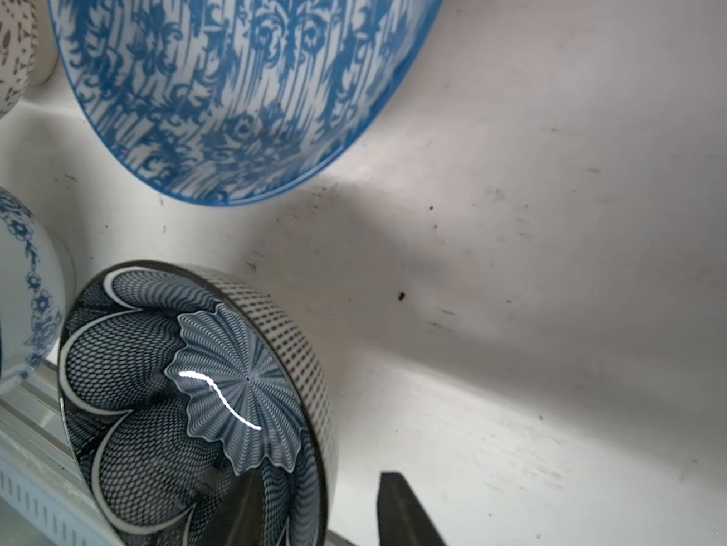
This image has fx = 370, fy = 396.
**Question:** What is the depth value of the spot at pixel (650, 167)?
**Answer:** It's 11.5 cm away.

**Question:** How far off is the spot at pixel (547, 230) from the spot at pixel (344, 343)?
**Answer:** Somewhere around 8.0 cm.

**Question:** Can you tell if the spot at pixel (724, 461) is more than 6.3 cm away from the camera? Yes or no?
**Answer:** Yes.

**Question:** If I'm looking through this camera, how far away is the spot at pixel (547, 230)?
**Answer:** That's 12.5 cm.

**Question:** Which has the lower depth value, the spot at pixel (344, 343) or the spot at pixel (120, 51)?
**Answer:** It looks like the spot at pixel (120, 51) is nearer.

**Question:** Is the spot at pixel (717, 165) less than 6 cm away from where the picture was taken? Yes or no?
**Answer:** No.

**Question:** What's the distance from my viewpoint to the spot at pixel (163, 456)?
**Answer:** Close to 14.6 cm.

